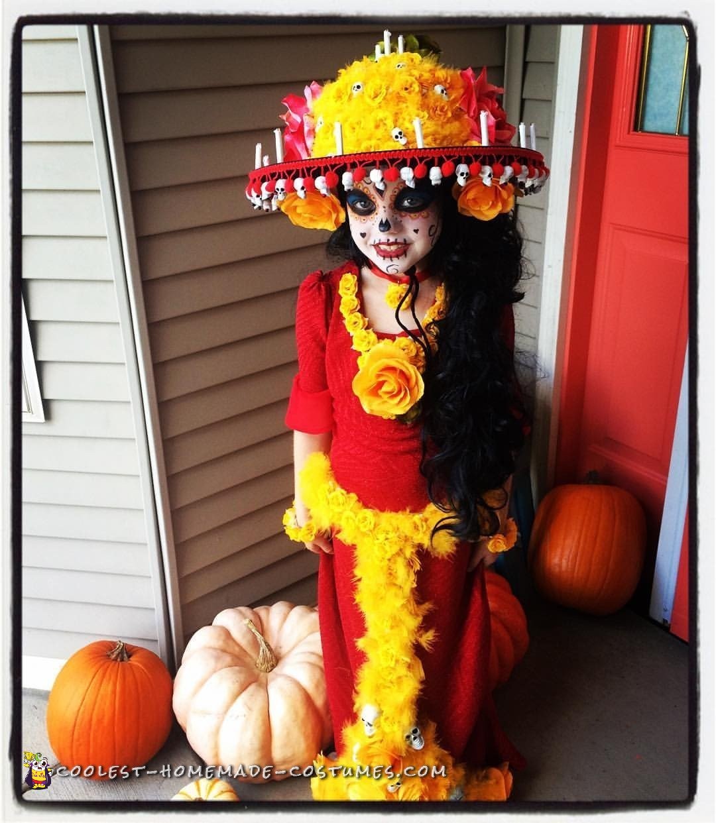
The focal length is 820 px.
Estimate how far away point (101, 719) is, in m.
1.384
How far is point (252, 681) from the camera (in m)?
1.447
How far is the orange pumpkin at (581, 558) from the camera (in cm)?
184.3
